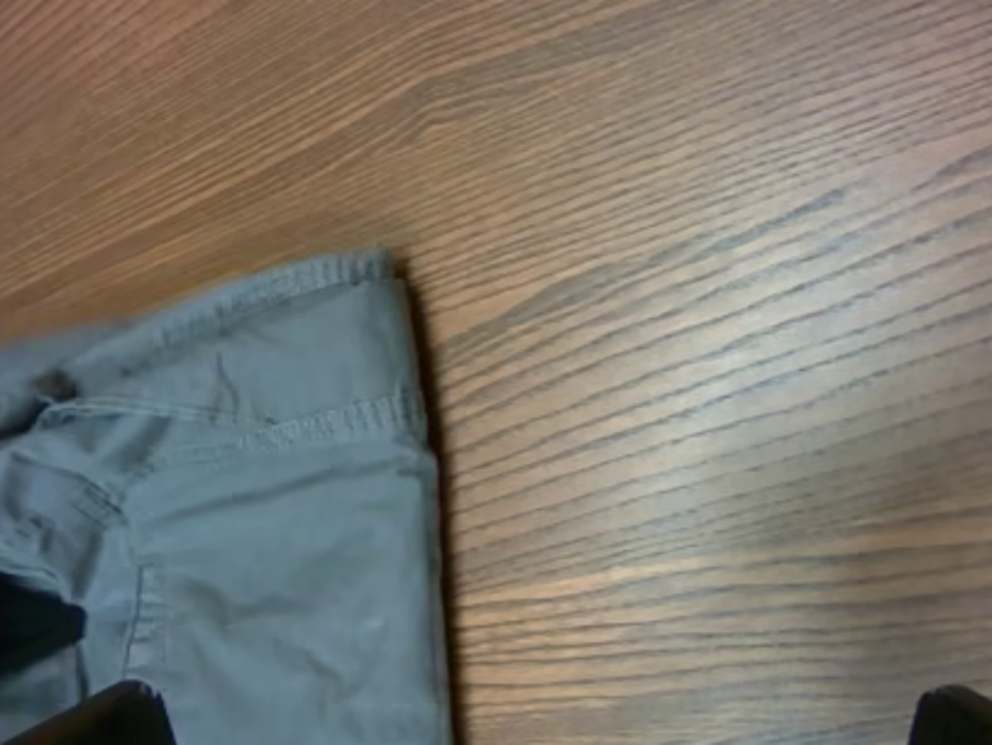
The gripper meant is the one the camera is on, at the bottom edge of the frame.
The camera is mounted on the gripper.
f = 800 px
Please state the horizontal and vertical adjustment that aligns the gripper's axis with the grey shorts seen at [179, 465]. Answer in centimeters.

17 cm left, 10 cm down

